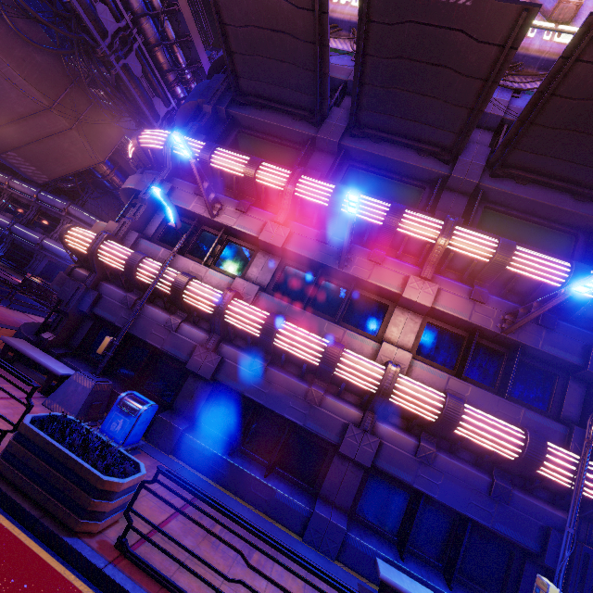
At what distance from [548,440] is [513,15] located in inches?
397

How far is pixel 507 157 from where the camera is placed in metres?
9.52

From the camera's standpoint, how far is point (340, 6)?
11.8 metres

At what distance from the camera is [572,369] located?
8.18 metres

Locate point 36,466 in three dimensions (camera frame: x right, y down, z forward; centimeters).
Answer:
(-411, 269, 469)

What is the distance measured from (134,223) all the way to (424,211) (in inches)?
408

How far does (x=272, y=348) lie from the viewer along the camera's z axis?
8648mm

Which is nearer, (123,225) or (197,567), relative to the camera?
(197,567)

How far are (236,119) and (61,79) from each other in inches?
528

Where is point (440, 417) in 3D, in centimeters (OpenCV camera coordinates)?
(347, 291, 714)

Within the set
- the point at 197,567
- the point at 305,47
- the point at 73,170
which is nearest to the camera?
the point at 197,567

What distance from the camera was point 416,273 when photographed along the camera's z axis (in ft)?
30.1

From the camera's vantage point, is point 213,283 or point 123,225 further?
point 123,225

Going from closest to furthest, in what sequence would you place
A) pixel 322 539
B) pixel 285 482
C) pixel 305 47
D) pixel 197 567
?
pixel 197 567
pixel 322 539
pixel 285 482
pixel 305 47

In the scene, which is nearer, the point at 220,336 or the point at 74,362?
the point at 220,336

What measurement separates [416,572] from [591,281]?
24.7 feet

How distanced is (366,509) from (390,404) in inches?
118

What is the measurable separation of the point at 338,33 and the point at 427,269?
1086cm

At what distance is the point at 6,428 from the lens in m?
6.00

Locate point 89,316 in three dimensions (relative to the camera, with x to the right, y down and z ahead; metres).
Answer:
(-7.21, 0.69, 10.32)

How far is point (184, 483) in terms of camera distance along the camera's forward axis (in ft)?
15.4

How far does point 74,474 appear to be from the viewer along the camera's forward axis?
462cm

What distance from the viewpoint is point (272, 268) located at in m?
10.2
